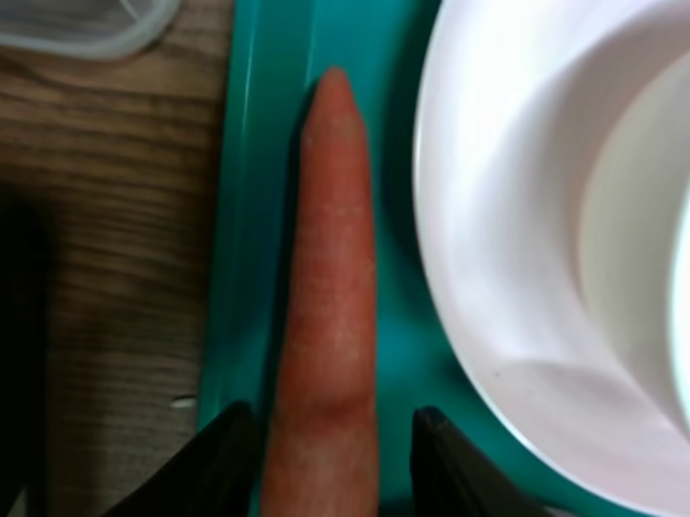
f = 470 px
The actual distance between the surface at (x=682, y=270) and the surface at (x=663, y=375) is close to 0.02 m.
The surface at (x=324, y=253) and the surface at (x=584, y=82) sit about 0.08 m from each other.
The Euclidean distance from the surface at (x=493, y=185) to the surface at (x=212, y=147) measures 0.07 m.
